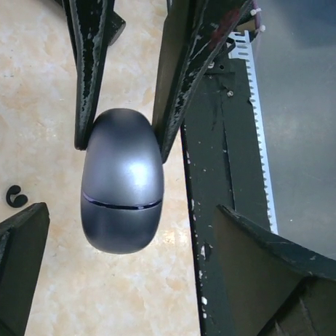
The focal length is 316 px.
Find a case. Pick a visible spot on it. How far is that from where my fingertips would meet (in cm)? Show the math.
Where the fingertips would meet: at (128, 214), depth ≈ 14.9 cm
Case: at (120, 188), depth ≈ 9.3 cm
Forward = object depth - fingertip depth = 9.3 - 14.9 = -5.6 cm
Right of the fingertips ≈ -0.2 cm
Down from the fingertips ≈ -1.5 cm
Total distance = √(forward² + right² + down²) = √((-5.6)² + (-0.2)² + (-1.5)²) = 5.8 cm
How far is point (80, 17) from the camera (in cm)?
9.3
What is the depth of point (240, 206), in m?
0.44
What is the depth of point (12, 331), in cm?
10.5
